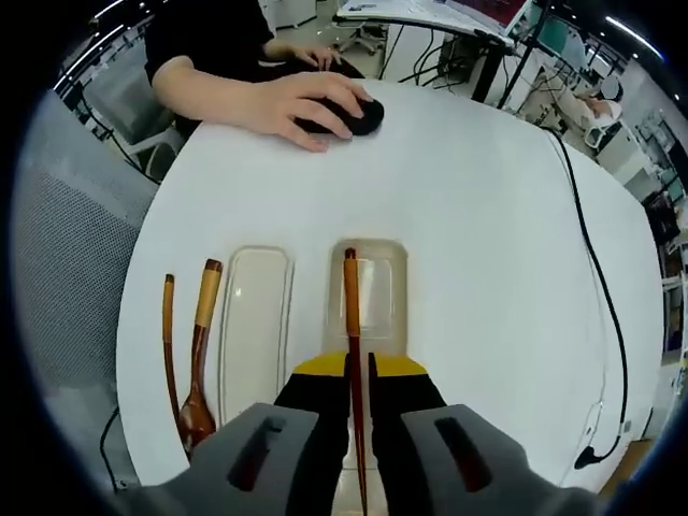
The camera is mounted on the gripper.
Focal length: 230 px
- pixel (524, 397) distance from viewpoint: 12.7 cm
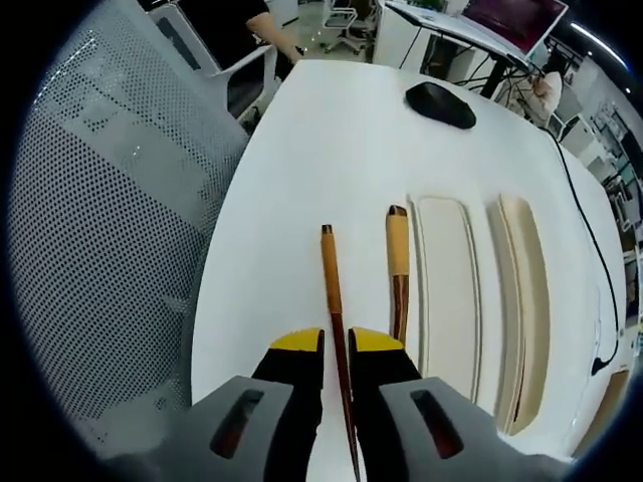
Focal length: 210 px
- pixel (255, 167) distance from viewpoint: 18.0 cm
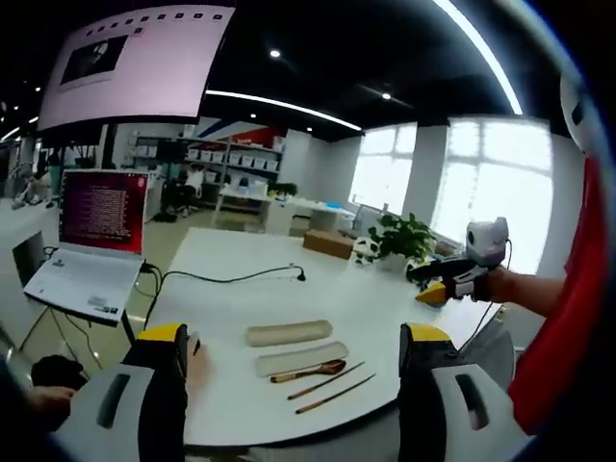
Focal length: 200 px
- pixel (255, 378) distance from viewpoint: 34.3 cm
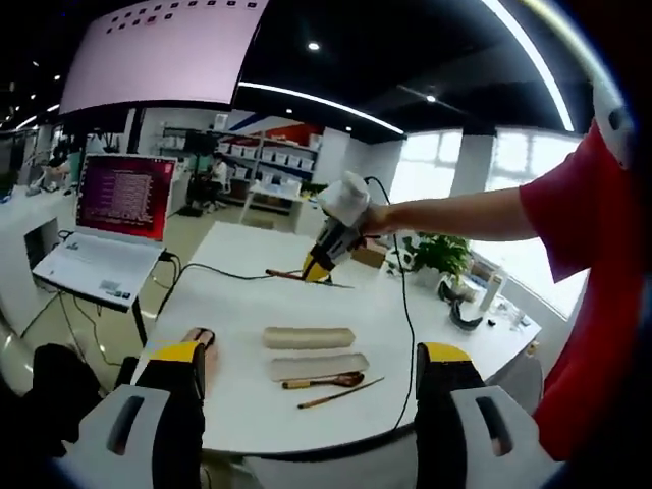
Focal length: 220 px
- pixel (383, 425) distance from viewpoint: 30.5 cm
